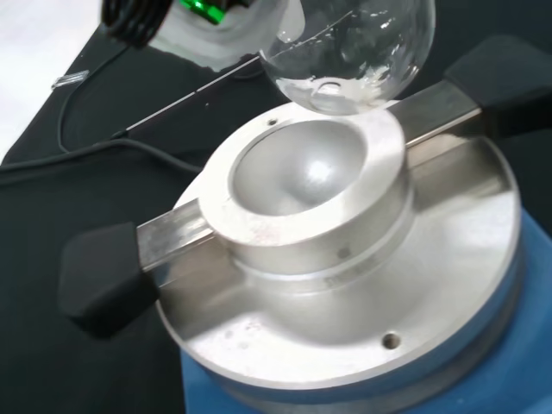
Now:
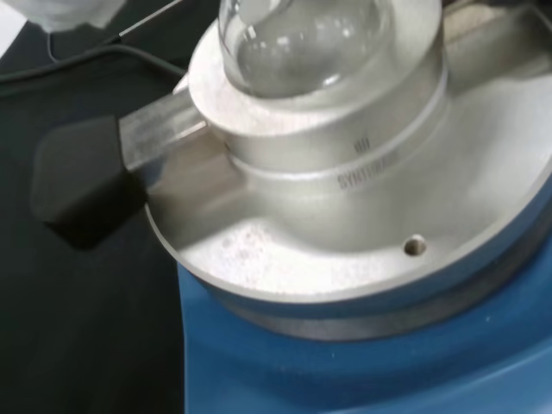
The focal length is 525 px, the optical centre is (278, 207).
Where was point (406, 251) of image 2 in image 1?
[384, 344]
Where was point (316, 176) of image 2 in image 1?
[306, 277]
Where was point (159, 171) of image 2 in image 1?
[170, 270]
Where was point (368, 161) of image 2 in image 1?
[350, 265]
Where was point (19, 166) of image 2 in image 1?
[28, 250]
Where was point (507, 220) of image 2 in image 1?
[465, 319]
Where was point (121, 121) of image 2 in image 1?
[139, 227]
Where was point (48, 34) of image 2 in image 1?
[59, 123]
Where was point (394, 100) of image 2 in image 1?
[370, 217]
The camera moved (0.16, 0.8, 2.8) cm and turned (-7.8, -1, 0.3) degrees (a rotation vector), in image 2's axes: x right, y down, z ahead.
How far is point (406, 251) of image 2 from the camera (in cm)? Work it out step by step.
Same point in image 1: (384, 344)
Lens distortion: small
Without the rotation = (384, 344) rotated by (7.8, 1, -0.3) degrees = (391, 270)
Shift in y = 270 - 251 = 19 px
Pixels from centre = 270 - 207 = 63 px
Depth = (focal length * move down - pixels from centre * move ahead) / shift = (525 * 0.8 - 63 * 2.8) / 19 = (420 - 176.4) / 19 = 243.6 / 19 = 12.8 cm
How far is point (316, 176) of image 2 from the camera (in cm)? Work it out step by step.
Same point in image 1: (306, 277)
Lens distortion: small
Without the rotation = (306, 277) rotated by (7.8, 1, -0.3) degrees = (315, 205)
Shift in y = 205 - 176 = 29 px
Pixels from centre = 205 - 207 = -2 px
Depth = (focal length * move down - pixels from centre * move ahead) / shift = (525 * 0.8 - (-2) * 2.8) / 29 = (420 - (-5.6)) / 29 = 425.6 / 29 = 14.7 cm
